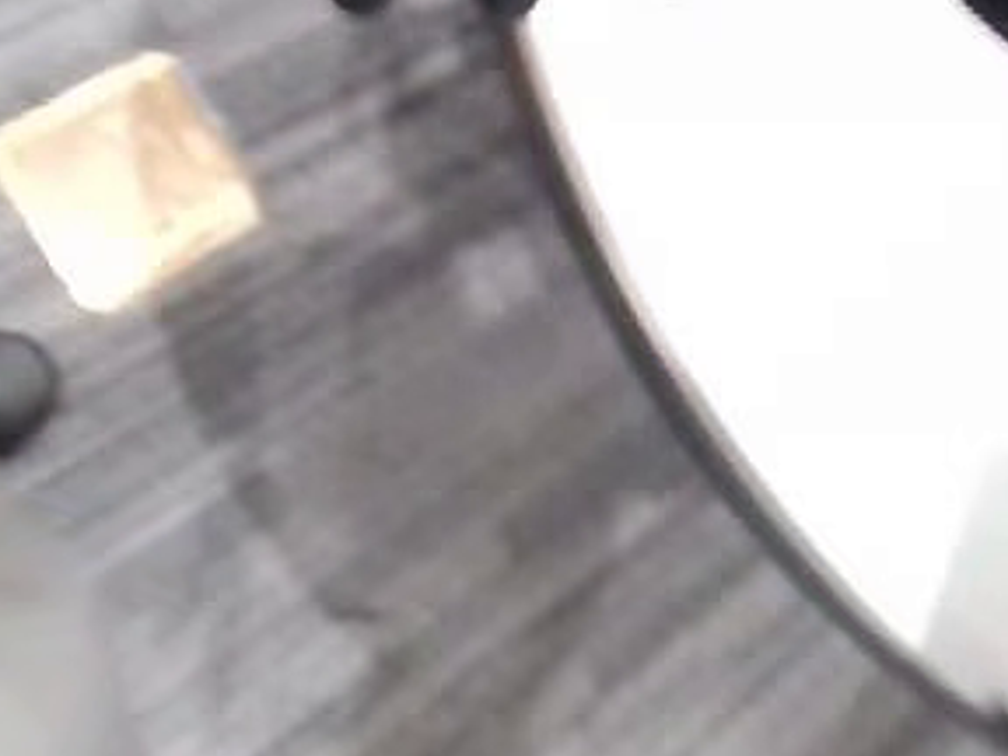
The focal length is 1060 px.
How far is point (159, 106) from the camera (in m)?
0.587
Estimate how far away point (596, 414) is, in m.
0.643
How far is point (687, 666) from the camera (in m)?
0.643
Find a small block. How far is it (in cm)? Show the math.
Pixel: (127, 180)
Edges: (32, 240), (219, 118)
Apparent size = sqrt((219 - 32)^2 + (240 - 118)^2) = 223 px
True size ≈ 11.9 cm
Depth = focal length * true size / apparent size = 1060 * 11.9 / 223 = 56.6 cm
